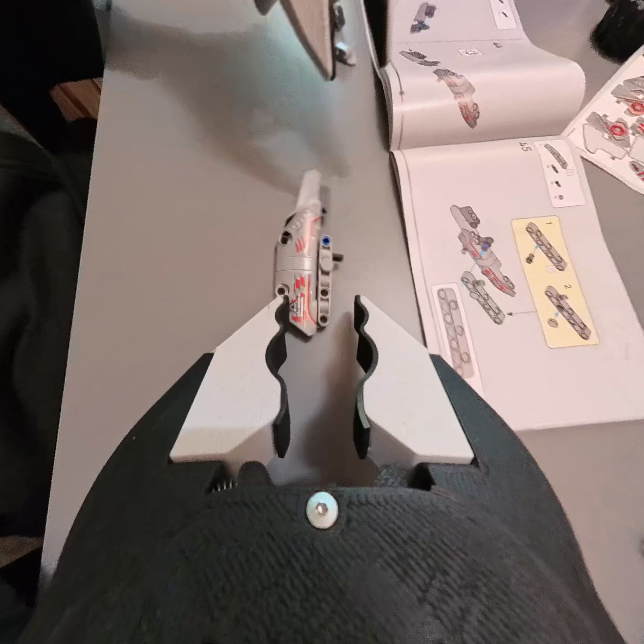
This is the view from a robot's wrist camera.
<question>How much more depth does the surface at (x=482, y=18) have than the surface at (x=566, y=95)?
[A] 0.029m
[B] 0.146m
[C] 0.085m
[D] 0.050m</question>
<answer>[D]</answer>
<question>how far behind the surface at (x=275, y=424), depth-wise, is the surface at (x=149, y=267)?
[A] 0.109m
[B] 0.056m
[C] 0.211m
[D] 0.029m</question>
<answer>[A]</answer>
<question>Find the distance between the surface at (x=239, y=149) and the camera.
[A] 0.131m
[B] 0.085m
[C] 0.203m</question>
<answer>[C]</answer>
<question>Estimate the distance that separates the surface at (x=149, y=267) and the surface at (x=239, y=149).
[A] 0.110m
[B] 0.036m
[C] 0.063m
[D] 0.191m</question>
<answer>[A]</answer>
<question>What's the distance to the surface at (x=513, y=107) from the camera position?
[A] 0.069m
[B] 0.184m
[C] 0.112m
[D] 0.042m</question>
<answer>[B]</answer>
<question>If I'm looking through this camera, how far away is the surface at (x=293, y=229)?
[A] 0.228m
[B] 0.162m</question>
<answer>[B]</answer>
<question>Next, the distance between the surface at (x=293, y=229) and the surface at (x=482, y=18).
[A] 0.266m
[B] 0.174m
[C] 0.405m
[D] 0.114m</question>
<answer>[A]</answer>
